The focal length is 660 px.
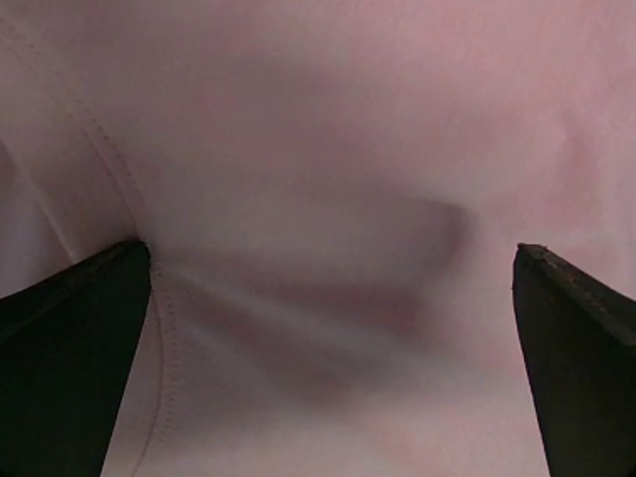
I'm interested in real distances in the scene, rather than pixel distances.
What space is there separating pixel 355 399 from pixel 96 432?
0.267 ft

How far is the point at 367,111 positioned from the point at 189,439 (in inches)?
3.98

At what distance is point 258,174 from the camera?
0.152 meters

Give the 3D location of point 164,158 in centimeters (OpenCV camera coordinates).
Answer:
(-3.4, -1.8, 14.6)

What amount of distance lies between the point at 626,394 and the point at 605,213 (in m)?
0.102

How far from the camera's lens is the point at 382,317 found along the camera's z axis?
0.179 meters

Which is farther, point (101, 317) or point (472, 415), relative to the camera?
point (472, 415)

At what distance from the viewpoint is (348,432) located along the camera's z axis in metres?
0.195

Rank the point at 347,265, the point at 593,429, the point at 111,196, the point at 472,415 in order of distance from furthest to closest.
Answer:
1. the point at 472,415
2. the point at 347,265
3. the point at 111,196
4. the point at 593,429

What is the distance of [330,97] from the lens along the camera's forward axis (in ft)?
0.483

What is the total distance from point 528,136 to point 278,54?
67 mm

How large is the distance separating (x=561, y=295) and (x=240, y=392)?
9.7 centimetres

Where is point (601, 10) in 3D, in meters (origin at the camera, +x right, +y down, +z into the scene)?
(0.068, -0.055, 0.150)

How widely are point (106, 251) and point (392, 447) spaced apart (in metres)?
0.108

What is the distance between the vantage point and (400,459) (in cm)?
20.3

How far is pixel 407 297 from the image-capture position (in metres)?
0.177

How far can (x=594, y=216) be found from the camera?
7.00 inches

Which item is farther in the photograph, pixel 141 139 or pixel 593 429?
pixel 141 139

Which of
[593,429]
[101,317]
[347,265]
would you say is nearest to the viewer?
[593,429]

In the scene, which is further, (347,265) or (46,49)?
(347,265)

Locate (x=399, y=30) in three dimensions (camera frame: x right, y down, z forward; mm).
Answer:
(18, -46, 143)

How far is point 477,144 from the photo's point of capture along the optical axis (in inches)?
6.31

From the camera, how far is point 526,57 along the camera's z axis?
0.499ft
